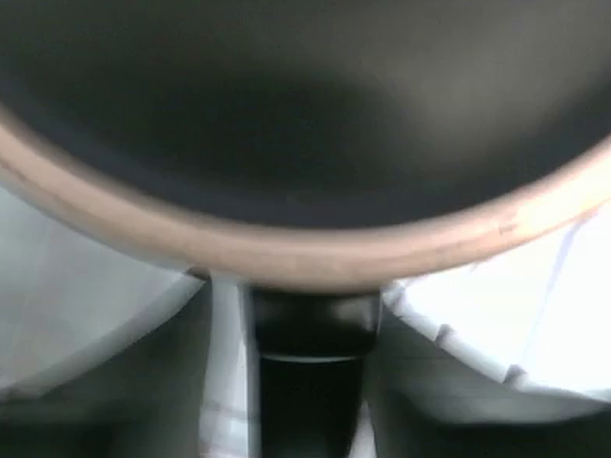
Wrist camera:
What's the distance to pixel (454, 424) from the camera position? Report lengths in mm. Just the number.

60

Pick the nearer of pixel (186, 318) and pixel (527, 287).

pixel (186, 318)

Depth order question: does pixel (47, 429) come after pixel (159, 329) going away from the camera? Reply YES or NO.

NO.

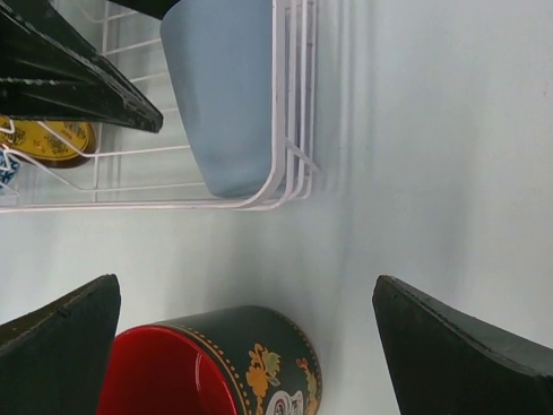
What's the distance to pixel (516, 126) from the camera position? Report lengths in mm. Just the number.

255

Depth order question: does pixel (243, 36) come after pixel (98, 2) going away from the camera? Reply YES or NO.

NO.

